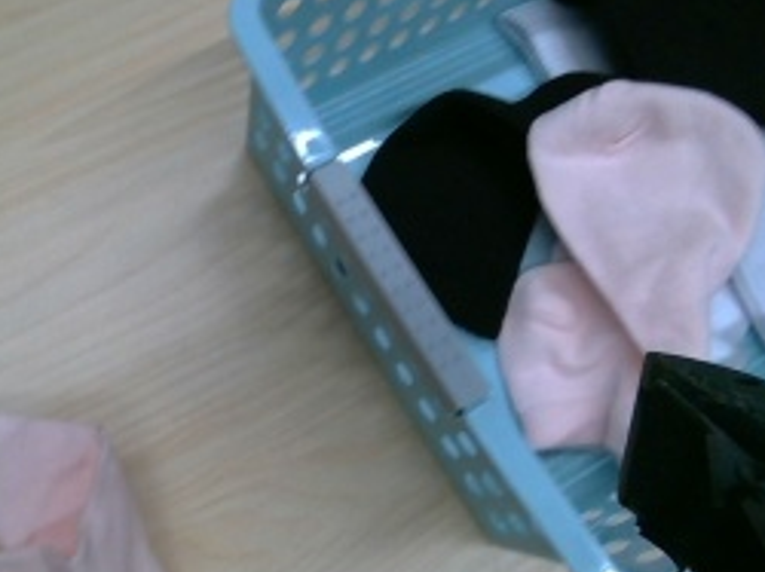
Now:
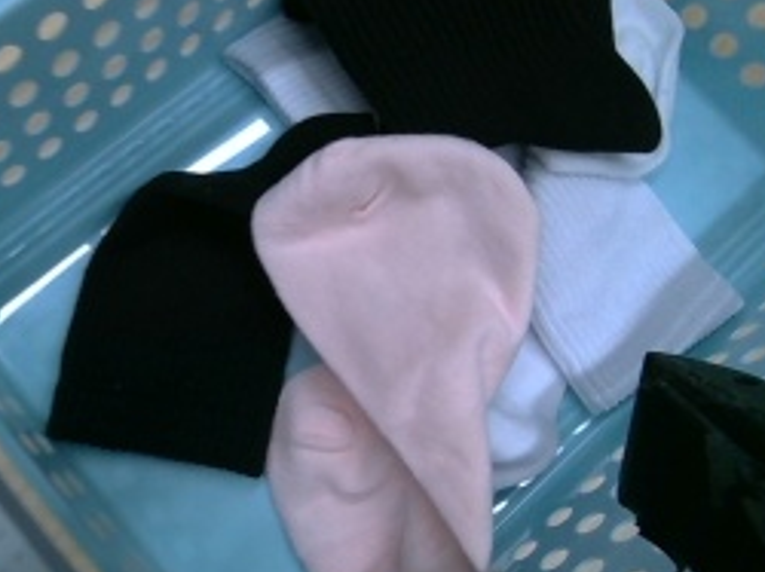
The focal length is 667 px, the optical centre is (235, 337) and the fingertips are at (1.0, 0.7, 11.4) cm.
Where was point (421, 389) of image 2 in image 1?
[656, 279]
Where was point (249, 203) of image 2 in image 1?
[526, 122]
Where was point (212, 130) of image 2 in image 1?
[479, 74]
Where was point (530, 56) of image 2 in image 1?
out of view
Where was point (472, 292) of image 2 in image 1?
[703, 215]
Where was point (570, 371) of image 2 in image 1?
[757, 312]
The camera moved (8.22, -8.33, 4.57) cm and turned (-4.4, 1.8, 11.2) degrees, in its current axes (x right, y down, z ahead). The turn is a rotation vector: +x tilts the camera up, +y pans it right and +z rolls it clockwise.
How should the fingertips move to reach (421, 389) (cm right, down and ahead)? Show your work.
Same point in image 1: (656, 279)
Lens distortion: small
Corrected for the turn = (656, 279) rotated by (4.4, -1.8, -11.2) degrees = (609, 150)
Shift in y = 150 − 389 = -239 px
Pixels from centre = 150 − 337 = -187 px
Depth = (focal length × move down − pixels from centre × move ahead) / shift = (667 × (-8.33) − (-187) × 4.57) / (-239) = (-5556.11 − (-854.59)) / (-239) = -4701.52 / (-239) = 19.7 cm
Right of the camera = (x − centre x) × depth / focal length = (421 − 235) × 19.7 / 667 = 5.5 cm
Down from the camera = (y − centre y) × depth / focal length = (389 − 337) × 19.7 / 667 = 1.5 cm
From the fingertips = (right, down, depth) − fingertips = (5.5, 1.5, 19.7) − (1.0, 0.7, 11.4) = (4.5, 0.8, 8.3) cm
Between the fingers? no
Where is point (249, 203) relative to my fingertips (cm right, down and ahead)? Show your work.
Same point in image 1: (526, 122)
Lens distortion: small
Corrected for the turn = (526, 122) rotated by (4.4, -1.8, -11.2) degrees = (457, 15)
Shift in x = 457 − 249 = 208 px
Pixels from centre = 457 − 235 = 222 px
Depth = (focal length × move right − pixels from centre × move ahead) / shift = (667 × 8.22 − 222 × 4.57) / 208 = (5482.74 − 1014.54) / 208 = 4468.2 / 208 = 21.5 cm
Right of the camera = (x − centre x) × depth / focal length = (249 − 235) × 21.5 / 667 = 0.5 cm
Down from the camera = (y − centre y) × depth / focal length = (203 − 337) × 21.5 / 667 = -4.3 cm
From the fingertips = (right, down, depth) − fingertips = (0.5, -4.3, 21.5) − (1.0, 0.7, 11.4) = (-0.5, -5.0, 10.1) cm
Between the fingers? no
